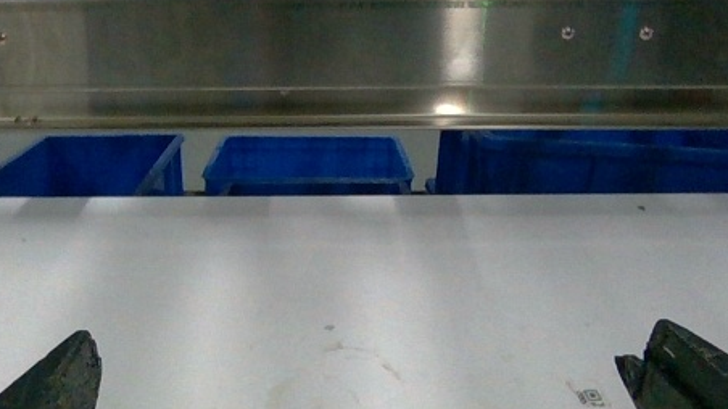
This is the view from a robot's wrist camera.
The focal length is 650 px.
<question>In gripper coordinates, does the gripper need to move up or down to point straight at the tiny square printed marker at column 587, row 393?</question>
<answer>down</answer>
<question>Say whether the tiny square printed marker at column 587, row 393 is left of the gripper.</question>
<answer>no</answer>
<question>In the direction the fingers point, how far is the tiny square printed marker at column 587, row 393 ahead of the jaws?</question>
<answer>about 19.1 cm</answer>
